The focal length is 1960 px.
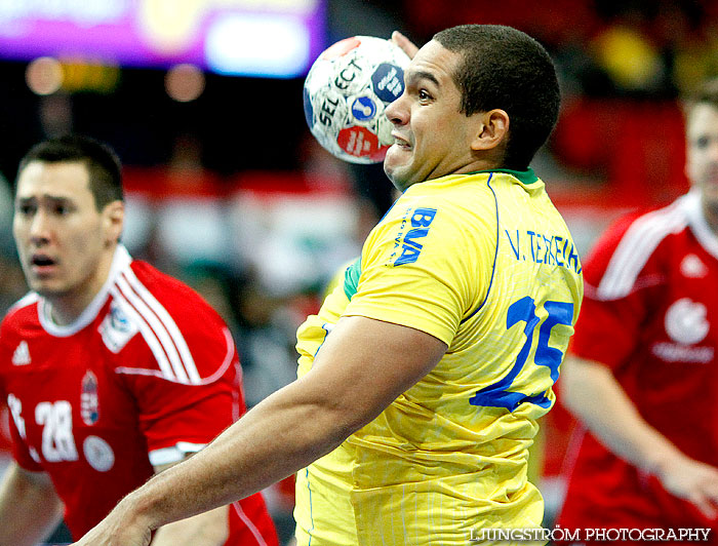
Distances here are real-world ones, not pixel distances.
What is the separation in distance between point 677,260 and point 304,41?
1255 centimetres

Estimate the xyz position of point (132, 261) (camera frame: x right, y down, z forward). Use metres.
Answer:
(-0.75, -0.04, 6.47)

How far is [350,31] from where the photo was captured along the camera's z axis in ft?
72.4

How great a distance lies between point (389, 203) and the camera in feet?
33.7

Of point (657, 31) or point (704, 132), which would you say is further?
point (657, 31)

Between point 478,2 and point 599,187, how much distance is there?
3.14m

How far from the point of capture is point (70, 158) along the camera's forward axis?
6.50 m

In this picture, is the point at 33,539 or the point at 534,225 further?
the point at 33,539

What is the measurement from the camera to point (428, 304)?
12.2ft

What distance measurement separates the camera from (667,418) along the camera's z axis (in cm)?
750

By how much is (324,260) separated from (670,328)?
12.9 m

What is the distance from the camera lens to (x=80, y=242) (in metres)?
6.29

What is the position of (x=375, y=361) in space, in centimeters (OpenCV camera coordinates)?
(3, 16, 364)

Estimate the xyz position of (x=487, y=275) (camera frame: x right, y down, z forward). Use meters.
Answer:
(0.26, 0.01, 3.96)

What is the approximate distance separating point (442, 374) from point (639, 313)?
3566mm

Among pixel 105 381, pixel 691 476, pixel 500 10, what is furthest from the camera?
pixel 500 10

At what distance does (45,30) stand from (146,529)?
1576 centimetres

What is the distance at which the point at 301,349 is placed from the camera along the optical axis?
14.7 ft

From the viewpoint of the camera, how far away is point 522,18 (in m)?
27.5

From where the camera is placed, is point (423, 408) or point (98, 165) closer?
point (423, 408)

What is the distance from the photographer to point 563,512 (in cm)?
783

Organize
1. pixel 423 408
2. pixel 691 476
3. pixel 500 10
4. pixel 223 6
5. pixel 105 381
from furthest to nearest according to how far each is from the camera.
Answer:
pixel 500 10
pixel 223 6
pixel 691 476
pixel 105 381
pixel 423 408

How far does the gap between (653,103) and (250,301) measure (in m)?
10.1
